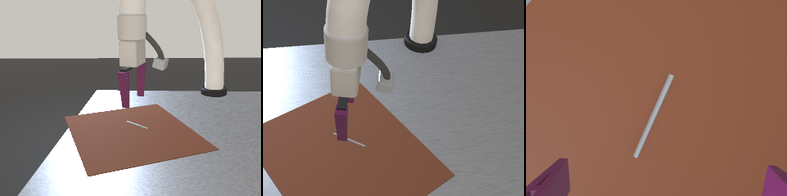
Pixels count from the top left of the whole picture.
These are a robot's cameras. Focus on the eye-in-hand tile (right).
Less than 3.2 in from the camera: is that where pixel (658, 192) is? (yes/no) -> no
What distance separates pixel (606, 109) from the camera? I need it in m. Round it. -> 0.17 m
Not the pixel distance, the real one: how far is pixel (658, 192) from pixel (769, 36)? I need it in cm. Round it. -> 15 cm
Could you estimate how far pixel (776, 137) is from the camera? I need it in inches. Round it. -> 7 in
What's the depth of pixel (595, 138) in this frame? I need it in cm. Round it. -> 17 cm
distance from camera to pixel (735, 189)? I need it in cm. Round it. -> 19 cm
